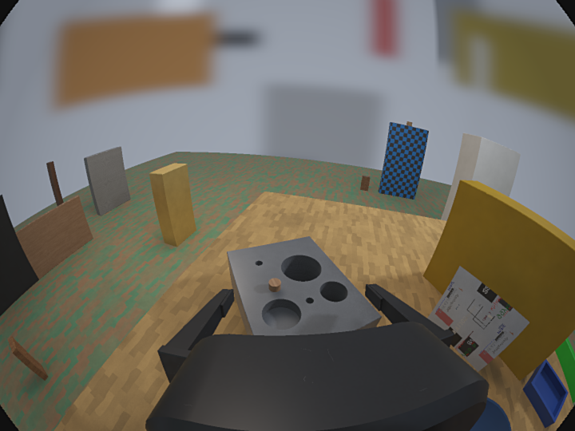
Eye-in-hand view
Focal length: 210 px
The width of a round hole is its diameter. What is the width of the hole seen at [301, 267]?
1.7 inches

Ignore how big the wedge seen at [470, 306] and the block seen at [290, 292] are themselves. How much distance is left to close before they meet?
3.9 inches

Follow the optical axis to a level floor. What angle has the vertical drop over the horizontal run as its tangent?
27 deg

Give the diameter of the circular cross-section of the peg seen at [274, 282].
0.4 inches

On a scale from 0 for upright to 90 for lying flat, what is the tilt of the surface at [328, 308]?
90 deg

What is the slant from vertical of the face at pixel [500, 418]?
27 deg

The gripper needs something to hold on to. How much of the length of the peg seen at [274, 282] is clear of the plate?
0.3 inches

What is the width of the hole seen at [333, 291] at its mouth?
1.1 inches

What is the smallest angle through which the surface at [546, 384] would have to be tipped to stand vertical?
89 deg

